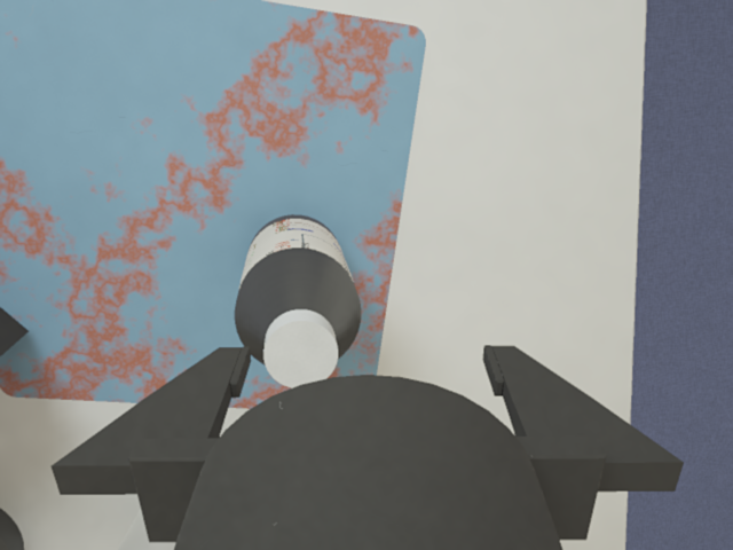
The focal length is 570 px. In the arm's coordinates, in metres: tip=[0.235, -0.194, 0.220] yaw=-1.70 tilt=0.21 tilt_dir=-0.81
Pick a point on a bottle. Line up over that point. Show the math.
Bottle: at (297, 300)
Going straight down, the gripper lands at: (320, 210)
Gap right in the picture: about -0.018 m
Gap up in the picture: about -0.016 m
Picture right, in the arm's axes = (cos(yaw), sin(yaw)) = (cos(-1.70), sin(-1.70)) = (-0.129, -0.992)
Picture up, in the arm's axes = (-sin(yaw), cos(yaw)) = (0.992, -0.129)
Move = gap right * picture right + gap up * picture up = -0.018 * (-0.129, -0.992) + (-0.016) * (0.992, -0.129) = (-0.014, 0.020) m
Target = tip + move = (0.235, -0.194) + (-0.014, 0.020) = (0.221, -0.174) m
Length of the move = sqrt((-0.014)^2 + 0.020^2) = 0.024 m
Lined up to begin with (within 0.02 m)? 0.024 >= 0.02, so no
